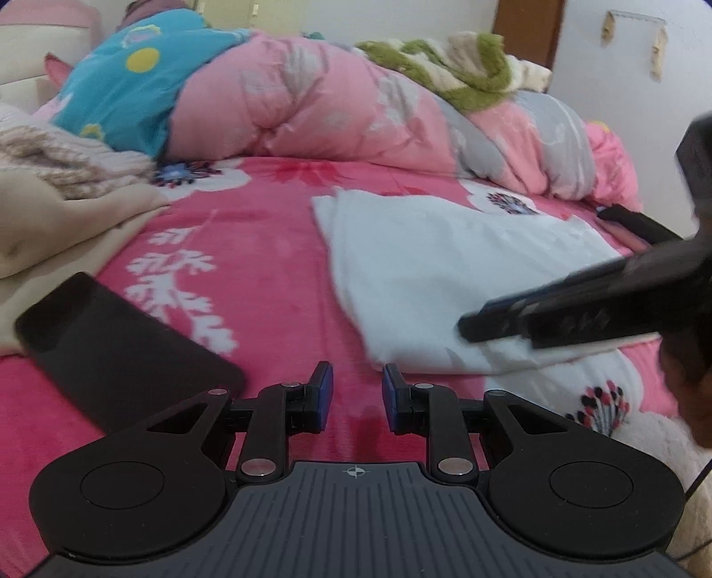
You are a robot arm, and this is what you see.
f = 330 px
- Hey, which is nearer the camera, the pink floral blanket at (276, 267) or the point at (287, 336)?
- The point at (287, 336)
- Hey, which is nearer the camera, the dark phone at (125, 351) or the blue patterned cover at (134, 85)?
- The dark phone
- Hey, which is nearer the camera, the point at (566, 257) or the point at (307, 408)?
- The point at (307, 408)
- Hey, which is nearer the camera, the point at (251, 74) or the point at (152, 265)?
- The point at (152, 265)
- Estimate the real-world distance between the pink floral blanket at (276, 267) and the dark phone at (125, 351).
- 13.9 centimetres
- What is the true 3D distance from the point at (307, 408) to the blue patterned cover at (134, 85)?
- 54.1 centimetres
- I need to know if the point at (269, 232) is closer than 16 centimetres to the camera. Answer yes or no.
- No
